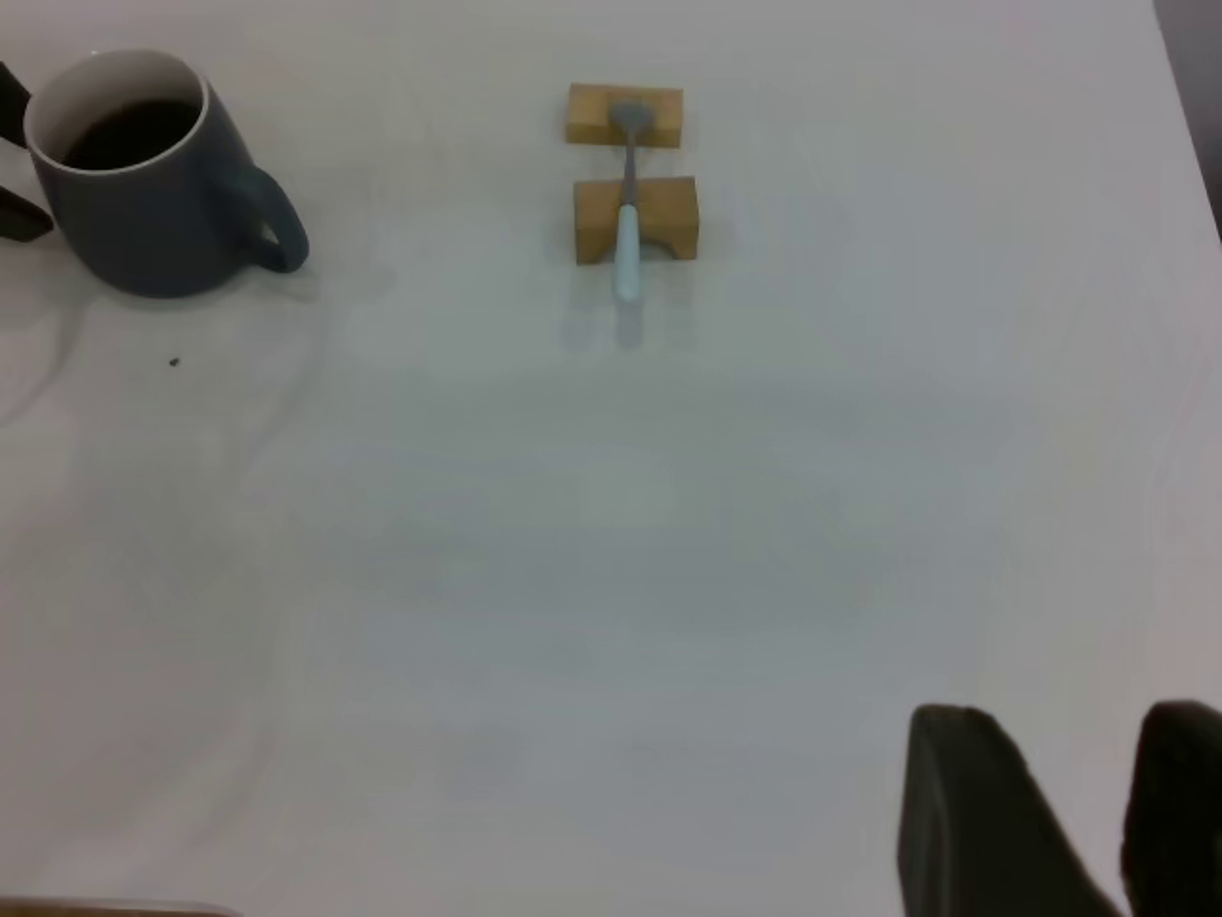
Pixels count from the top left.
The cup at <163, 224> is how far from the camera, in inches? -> Close to 20.7 inches.
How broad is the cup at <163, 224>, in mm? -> roughly 94 millimetres
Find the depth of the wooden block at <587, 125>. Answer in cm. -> Roughly 61.5 centimetres.
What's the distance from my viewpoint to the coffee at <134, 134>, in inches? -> It's roughly 21.5 inches from the lens.
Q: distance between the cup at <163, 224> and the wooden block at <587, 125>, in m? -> About 0.221 metres.
